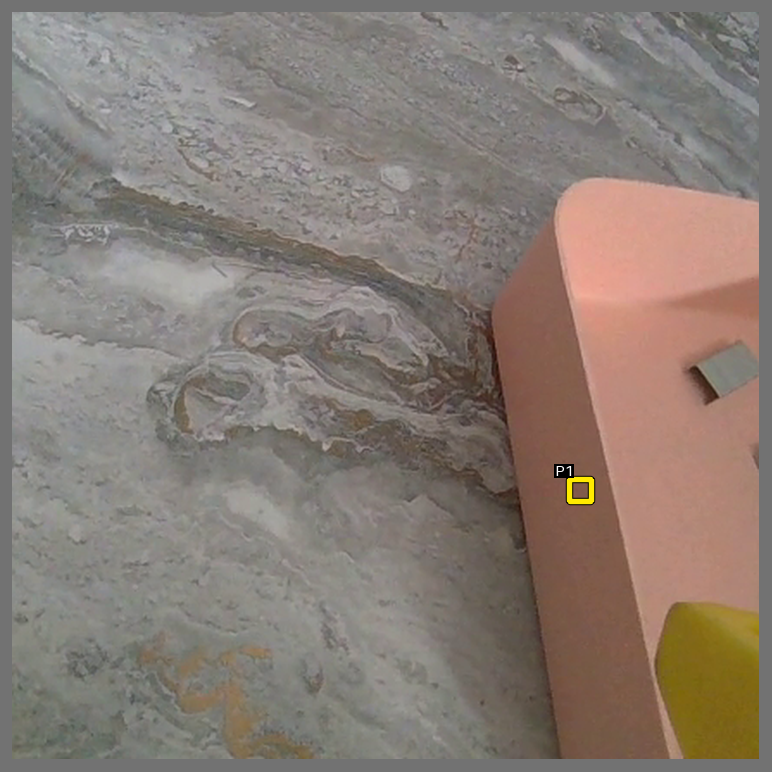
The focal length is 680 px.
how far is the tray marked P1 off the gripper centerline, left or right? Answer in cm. 5.5 centimeters right to line up with the tray marked P1.
